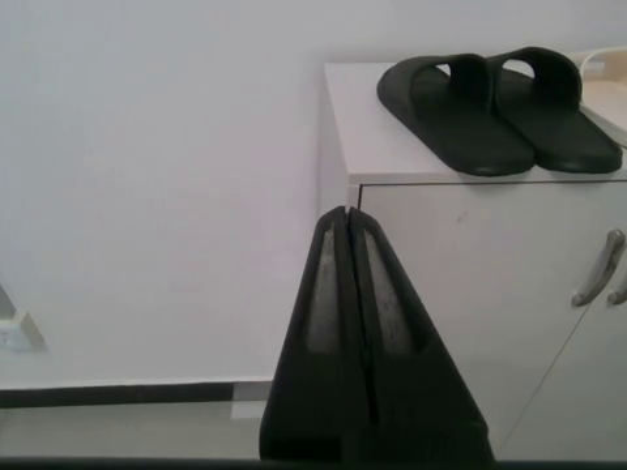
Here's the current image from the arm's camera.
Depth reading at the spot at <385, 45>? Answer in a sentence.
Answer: From the lens, the spot at <385, 45> is about 48.5 cm away.
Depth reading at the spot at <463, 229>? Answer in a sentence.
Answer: The spot at <463, 229> appears at a camera distance of 31.3 cm.
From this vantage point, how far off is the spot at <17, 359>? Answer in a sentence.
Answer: Relative to the camera, the spot at <17, 359> sits at a depth of 75.1 cm.
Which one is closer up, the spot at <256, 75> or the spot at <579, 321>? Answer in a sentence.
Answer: Of the spot at <256, 75> and the spot at <579, 321>, the one in front from the camera's view is the spot at <579, 321>.
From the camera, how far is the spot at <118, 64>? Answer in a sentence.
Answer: Seen from the camera, the spot at <118, 64> lies at a depth of 46.9 cm.
